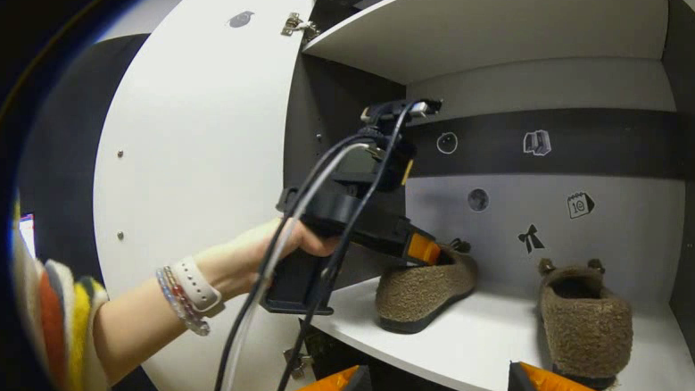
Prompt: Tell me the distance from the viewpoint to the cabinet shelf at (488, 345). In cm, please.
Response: 21.9 cm.

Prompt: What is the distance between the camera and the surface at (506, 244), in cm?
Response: 39.7 cm.

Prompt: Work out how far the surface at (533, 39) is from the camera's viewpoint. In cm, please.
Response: 30.6 cm.

